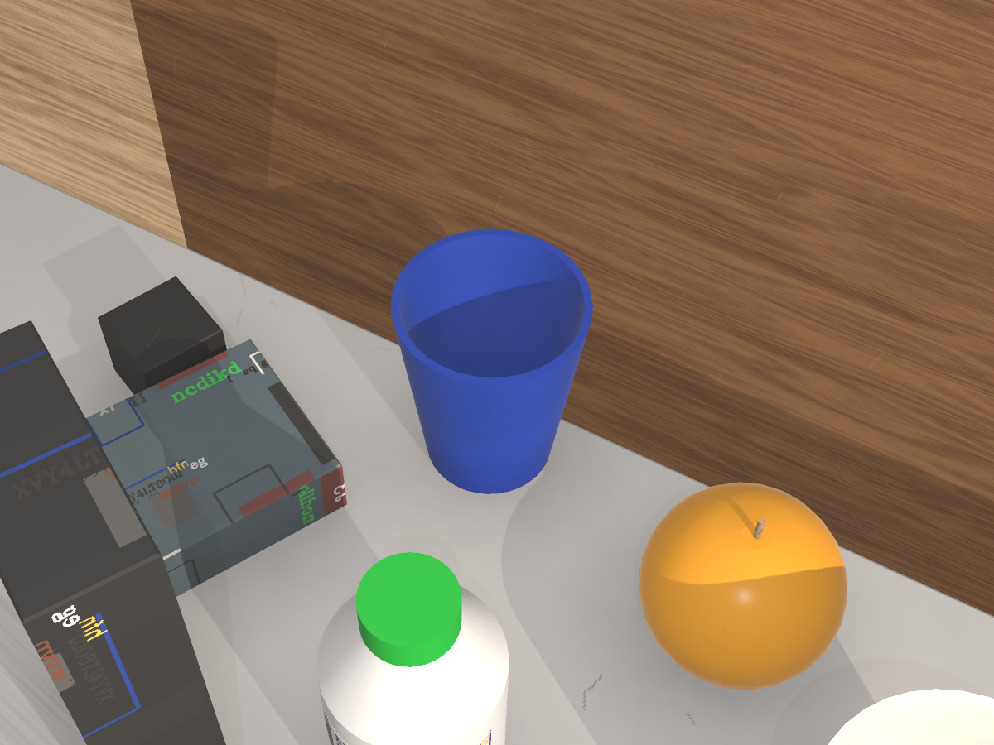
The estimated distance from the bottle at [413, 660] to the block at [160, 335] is 230 millimeters.
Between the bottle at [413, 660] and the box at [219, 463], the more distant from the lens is the box.
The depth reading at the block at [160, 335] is 581 millimeters.
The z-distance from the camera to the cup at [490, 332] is 583 millimeters.
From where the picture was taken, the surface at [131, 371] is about 586 millimeters away.
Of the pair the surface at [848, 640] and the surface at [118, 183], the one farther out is the surface at [118, 183].
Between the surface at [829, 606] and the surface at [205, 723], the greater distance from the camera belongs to the surface at [829, 606].
